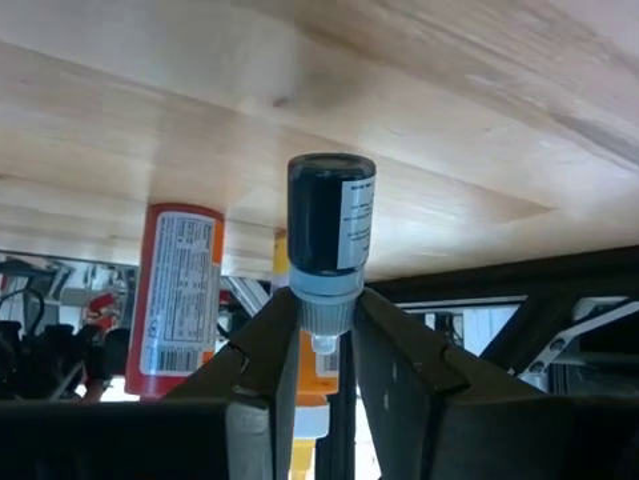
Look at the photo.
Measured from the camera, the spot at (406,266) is 30.3 centimeters away.
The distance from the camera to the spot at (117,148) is 12.6 centimeters.
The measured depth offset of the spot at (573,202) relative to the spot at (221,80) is 6.8 centimeters.
